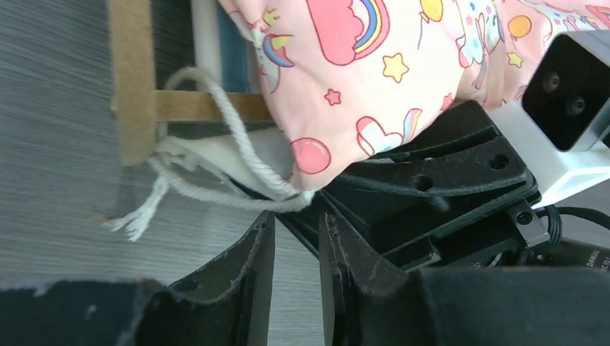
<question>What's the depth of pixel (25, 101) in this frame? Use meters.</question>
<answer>0.222 meters</answer>
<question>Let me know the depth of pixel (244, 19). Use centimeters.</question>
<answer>13.1 centimeters</answer>
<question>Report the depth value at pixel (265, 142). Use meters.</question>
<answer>0.149 meters</answer>
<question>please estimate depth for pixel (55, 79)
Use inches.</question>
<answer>9.0 inches</answer>
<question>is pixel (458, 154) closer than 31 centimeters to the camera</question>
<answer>yes</answer>
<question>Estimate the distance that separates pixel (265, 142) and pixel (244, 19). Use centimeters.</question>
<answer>4.9 centimeters</answer>
